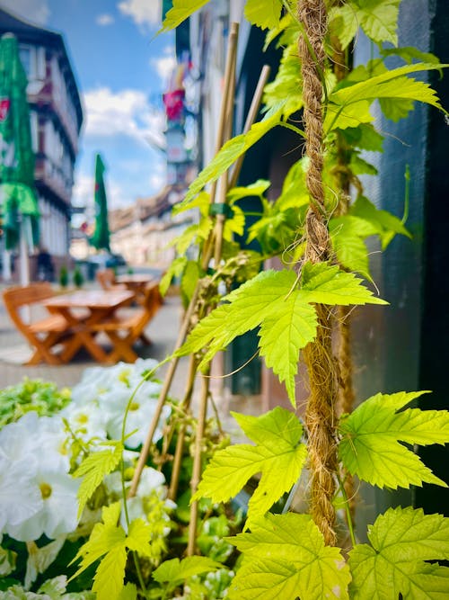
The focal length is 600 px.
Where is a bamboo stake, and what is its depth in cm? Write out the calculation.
Location: (233, 183)
Edge pixels: (171, 497), (265, 65)
Apparent size = sqrt((265 - 171)^2 + (497 - 65)^2) = 442 px
Actual size: about 66.5 cm
Distance = focal length * actual size / apparent size = 600 * 66.5 / 442 = 90.3 cm
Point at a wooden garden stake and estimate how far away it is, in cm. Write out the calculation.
Location: (197, 292)
Edge pixels: (132, 494), (236, 26)
Apparent size = sqrt((236 - 132)^2 + (494 - 26)^2) = 479 px
Actual size: about 71.5 cm
Distance = focal length * actual size / apparent size = 600 * 71.5 / 479 = 89.6 cm
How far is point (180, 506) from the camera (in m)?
1.004
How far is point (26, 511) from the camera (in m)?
0.793
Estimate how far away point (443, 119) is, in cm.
82.4
